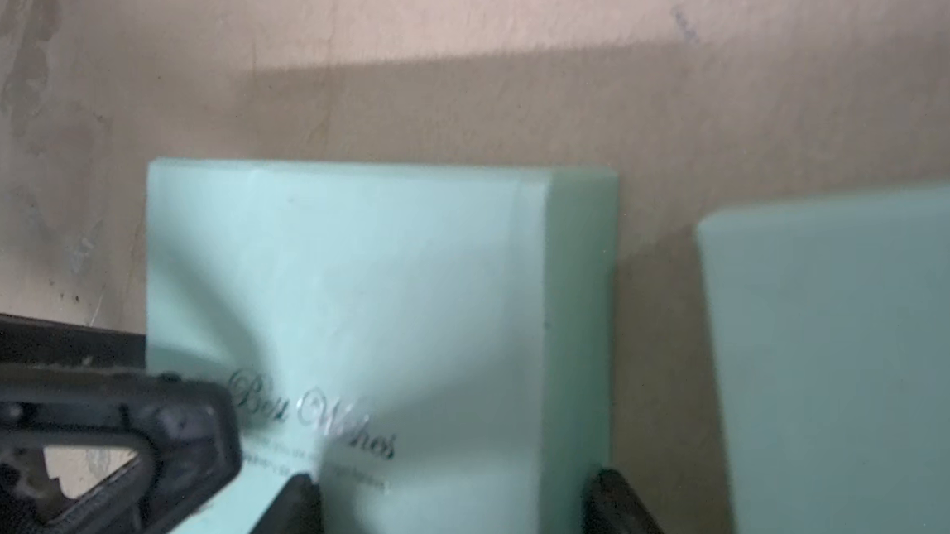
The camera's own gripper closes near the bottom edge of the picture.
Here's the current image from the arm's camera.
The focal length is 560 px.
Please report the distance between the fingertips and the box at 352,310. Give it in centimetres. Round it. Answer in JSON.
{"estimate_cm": 4}

